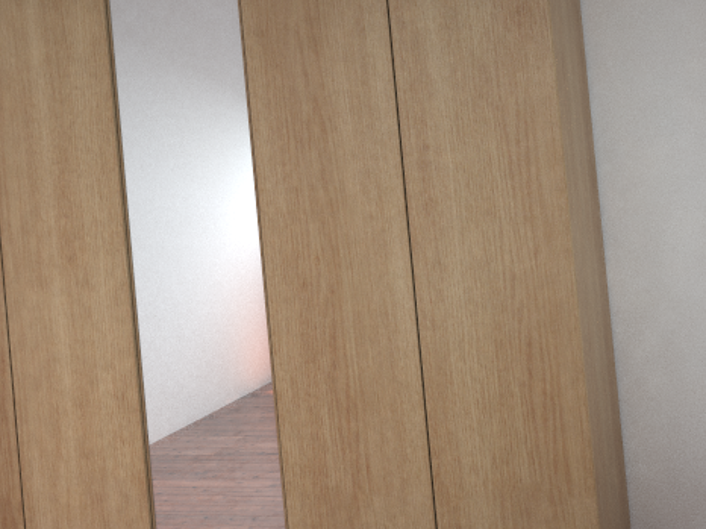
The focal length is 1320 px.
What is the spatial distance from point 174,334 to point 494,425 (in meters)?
0.98

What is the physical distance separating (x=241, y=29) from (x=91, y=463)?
140 cm

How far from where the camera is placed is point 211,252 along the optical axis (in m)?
3.88

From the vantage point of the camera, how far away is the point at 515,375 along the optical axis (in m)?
3.63

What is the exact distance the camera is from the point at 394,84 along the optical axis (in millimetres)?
3644

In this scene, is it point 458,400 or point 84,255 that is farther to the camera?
point 84,255

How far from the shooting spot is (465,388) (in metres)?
3.67

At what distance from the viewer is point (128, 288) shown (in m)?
3.96

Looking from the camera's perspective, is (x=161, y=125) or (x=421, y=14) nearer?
(x=421, y=14)

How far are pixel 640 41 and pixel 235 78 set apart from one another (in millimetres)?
1230

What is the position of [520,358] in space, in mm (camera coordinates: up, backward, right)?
(-245, -3619, 444)

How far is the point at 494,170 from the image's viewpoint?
3.58 meters

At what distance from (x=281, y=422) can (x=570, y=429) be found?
2.69 ft

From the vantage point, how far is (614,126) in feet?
13.3

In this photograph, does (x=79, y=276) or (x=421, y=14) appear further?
(x=79, y=276)

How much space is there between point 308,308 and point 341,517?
0.59 meters

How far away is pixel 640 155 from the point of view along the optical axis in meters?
4.05

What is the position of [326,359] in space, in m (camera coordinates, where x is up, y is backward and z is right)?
(-0.27, -3.79, -0.08)

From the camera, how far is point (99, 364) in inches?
158

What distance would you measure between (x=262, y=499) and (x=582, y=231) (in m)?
1.20

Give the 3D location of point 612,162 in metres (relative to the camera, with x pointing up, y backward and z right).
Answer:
(0.31, -4.07, 0.79)
